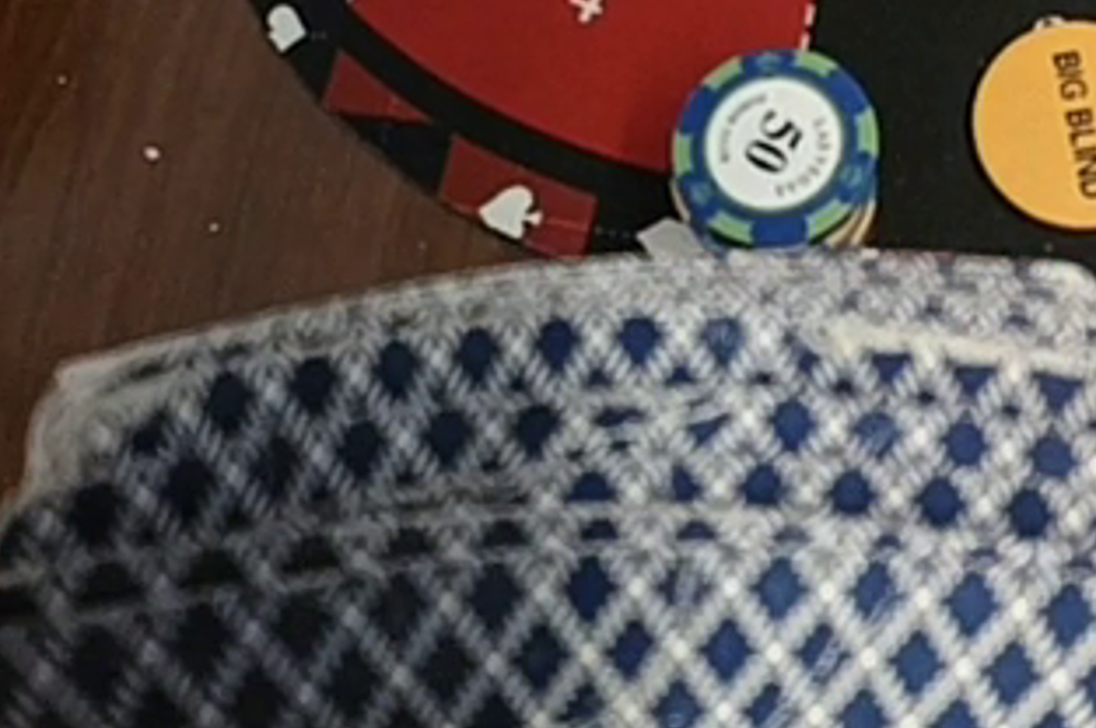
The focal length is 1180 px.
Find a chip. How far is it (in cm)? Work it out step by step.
Position in the image: (782, 127)
Edges: (674, 148), (877, 148)
Apparent size = 877 - 674 = 203 px
True size ≈ 3.9 cm
Distance = focal length · true size / apparent size = 1180 · 3.9 / 203 = 22.7 cm
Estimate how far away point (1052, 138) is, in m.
0.248
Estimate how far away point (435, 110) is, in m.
0.298
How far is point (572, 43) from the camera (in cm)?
29.1
